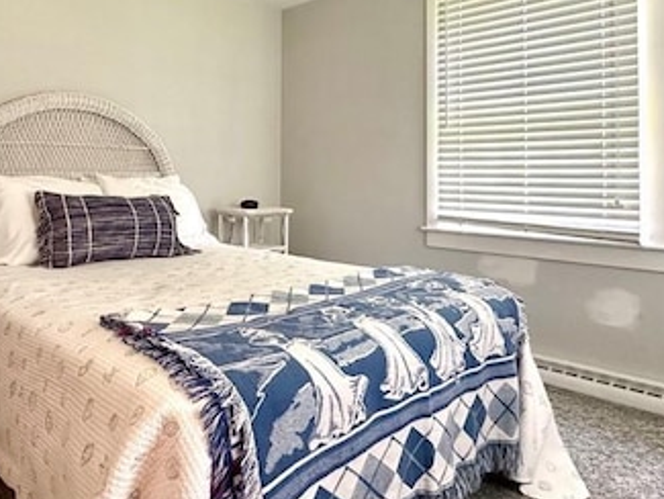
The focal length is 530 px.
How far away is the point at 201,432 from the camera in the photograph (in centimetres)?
109

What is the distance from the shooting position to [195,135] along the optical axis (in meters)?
3.59

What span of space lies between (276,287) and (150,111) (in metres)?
1.90

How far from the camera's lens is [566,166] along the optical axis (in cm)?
300

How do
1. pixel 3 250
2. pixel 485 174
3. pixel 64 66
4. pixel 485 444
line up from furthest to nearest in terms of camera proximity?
pixel 485 174 → pixel 64 66 → pixel 3 250 → pixel 485 444

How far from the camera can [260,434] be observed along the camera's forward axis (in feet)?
3.84

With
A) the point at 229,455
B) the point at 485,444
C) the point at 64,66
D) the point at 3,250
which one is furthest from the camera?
the point at 64,66

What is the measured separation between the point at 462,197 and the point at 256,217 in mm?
1465

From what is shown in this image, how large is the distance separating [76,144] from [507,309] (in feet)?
7.92

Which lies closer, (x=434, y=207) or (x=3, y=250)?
(x=3, y=250)

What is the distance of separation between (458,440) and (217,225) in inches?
98.4

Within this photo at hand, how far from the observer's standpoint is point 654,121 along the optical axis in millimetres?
2718

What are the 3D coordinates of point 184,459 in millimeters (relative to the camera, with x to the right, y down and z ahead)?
(-292, 391, 1061)

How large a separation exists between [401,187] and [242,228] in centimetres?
116

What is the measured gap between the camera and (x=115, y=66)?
303 cm

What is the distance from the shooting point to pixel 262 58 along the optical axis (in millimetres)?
4016

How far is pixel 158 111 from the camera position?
332 centimetres

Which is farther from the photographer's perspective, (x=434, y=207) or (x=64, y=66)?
(x=434, y=207)

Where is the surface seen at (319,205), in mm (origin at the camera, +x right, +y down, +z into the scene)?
(-125, -365, 4101)

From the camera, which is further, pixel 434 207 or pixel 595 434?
pixel 434 207

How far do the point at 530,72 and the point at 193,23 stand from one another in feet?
7.17

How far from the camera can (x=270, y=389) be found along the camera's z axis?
121 centimetres

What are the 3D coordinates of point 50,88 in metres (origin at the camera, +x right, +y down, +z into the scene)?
(-1.63, -0.92, 2.74)
